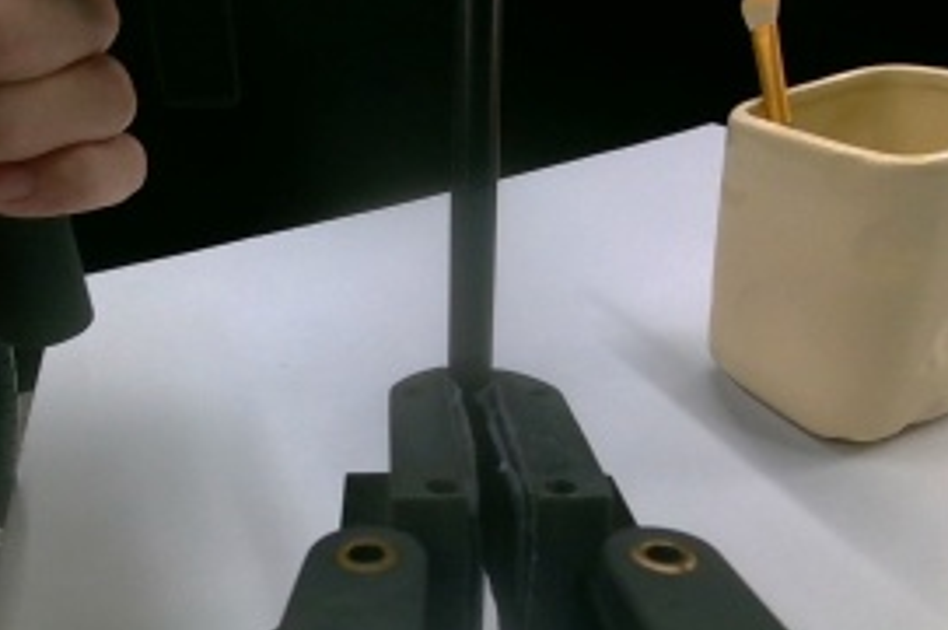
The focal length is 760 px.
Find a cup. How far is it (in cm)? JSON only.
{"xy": [893, 197], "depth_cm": 21.7}
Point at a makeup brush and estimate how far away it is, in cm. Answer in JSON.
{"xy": [753, 8], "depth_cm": 26.1}
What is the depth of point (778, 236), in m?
0.256
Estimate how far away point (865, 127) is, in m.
0.287
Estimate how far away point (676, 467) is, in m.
0.281
